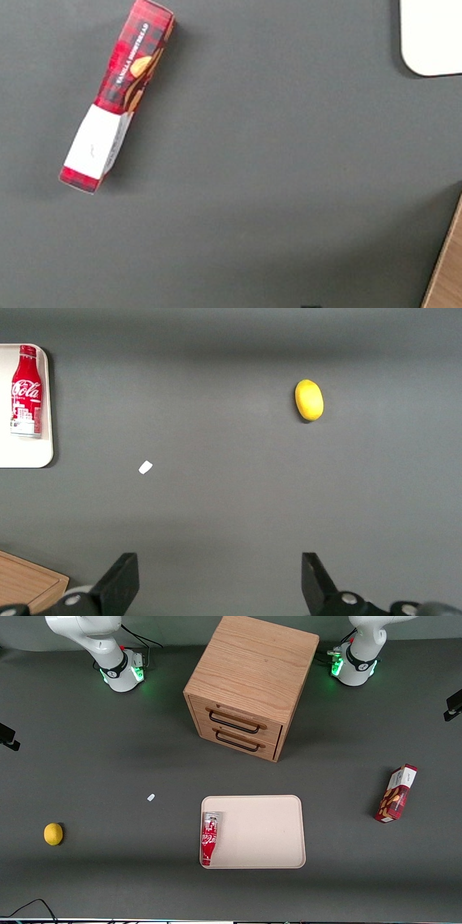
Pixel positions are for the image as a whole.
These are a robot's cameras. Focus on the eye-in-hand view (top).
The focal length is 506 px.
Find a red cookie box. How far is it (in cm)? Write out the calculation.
Location: (117, 108)
Endpoints: (77, 187), (158, 4)
Span in the image = √((158 - 77)² + (187 - 4)²) = 200 px
Actual span ≈ 20.9 cm
Depth = focal length · actual span / span in the image = 506 · 20.9 / 200 = 52.9 cm
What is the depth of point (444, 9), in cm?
61.2
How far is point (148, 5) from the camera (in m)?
0.509
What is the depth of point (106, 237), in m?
0.650
